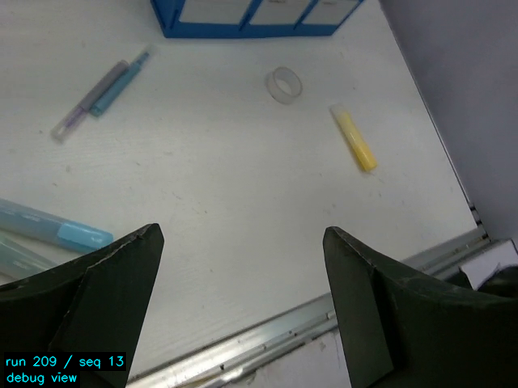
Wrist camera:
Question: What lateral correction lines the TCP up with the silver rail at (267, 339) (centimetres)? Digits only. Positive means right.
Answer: +2.1

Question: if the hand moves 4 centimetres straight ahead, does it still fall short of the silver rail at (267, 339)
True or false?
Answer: false

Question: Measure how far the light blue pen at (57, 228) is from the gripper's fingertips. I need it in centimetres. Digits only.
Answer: 21.1

